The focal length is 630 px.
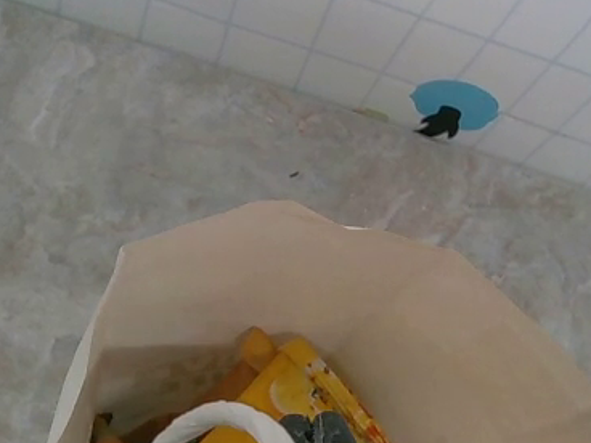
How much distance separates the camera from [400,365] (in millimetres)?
255

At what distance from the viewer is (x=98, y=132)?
0.51 metres

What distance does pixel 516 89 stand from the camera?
59.9cm

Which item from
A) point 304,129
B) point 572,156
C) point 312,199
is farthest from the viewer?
point 572,156

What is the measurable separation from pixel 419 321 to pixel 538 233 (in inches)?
16.07

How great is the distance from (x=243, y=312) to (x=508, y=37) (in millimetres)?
410

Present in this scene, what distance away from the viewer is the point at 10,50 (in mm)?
519

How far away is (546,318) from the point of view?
1.818 ft

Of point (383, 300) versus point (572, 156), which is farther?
point (572, 156)

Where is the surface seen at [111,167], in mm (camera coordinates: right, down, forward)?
(-143, -42, 492)

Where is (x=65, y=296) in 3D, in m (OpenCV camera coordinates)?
(-0.157, 0.051, 0.428)

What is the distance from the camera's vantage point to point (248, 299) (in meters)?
0.25

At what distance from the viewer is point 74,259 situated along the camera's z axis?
1.455 ft

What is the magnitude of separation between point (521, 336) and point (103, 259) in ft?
1.03

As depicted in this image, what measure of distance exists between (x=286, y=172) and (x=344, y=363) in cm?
29.3

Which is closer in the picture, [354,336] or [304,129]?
[354,336]

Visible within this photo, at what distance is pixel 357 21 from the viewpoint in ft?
1.82

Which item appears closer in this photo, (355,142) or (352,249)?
(352,249)

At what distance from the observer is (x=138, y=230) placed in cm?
47.1

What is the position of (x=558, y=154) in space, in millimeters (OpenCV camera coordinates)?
(279, -71, 664)

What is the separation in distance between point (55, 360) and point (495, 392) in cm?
28.5

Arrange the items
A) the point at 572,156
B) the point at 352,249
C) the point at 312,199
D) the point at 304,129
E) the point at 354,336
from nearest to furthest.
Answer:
1. the point at 352,249
2. the point at 354,336
3. the point at 312,199
4. the point at 304,129
5. the point at 572,156

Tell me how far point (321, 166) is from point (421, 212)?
0.329 ft
